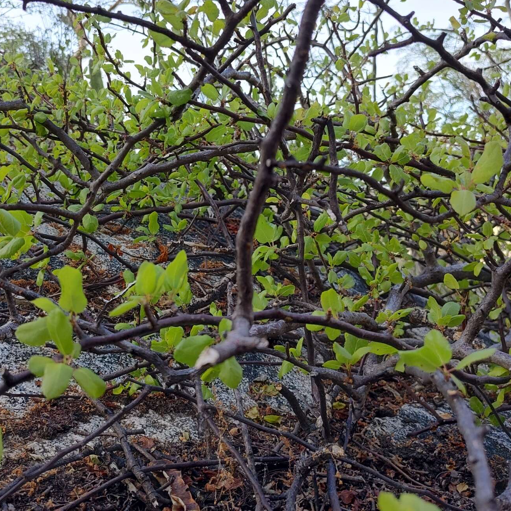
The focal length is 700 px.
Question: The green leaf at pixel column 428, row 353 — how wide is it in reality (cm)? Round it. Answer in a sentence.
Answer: The width of the green leaf at pixel column 428, row 353 is 2 centimetres.

